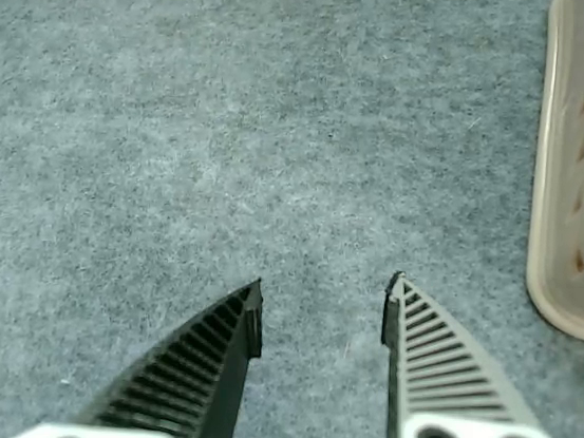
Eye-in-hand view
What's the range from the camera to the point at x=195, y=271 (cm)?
It's roughly 17.7cm from the lens.
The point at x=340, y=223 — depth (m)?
The point at x=340, y=223 sits about 0.173m away.
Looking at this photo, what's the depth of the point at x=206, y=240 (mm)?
Approximately 181mm.
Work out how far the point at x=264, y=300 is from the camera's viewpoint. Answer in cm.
Estimated at 16.7cm.
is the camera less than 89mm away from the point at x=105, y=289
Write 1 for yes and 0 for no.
0
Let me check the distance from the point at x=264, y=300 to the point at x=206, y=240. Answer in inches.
Somewhere around 1.3in.
